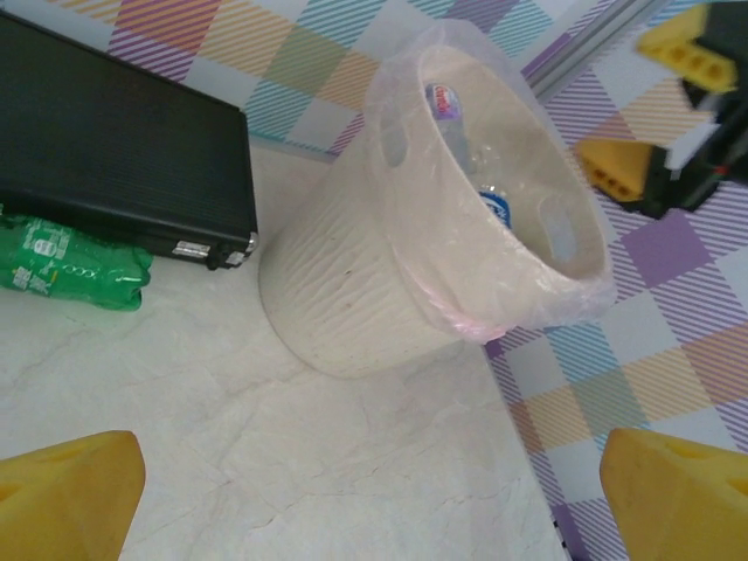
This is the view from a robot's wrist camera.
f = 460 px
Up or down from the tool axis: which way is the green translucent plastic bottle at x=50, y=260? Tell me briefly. The gripper should go down.
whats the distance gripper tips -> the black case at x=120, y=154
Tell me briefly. 43.4 centimeters away.
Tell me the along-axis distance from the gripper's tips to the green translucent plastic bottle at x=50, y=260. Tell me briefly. I'd say 25.7 centimeters.
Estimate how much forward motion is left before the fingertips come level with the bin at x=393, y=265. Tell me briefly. 28.0 centimeters along the approach axis.
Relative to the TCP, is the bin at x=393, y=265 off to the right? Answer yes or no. yes
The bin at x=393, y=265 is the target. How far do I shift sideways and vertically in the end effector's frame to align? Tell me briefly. It's 2.1 centimeters right and 8.3 centimeters down.
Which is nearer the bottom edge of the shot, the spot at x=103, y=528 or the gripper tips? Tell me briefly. The spot at x=103, y=528 is nearer the bottom of the shot than the gripper tips.
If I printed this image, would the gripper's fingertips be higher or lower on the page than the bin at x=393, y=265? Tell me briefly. In the image, the gripper's fingertips appear lower than the bin at x=393, y=265.
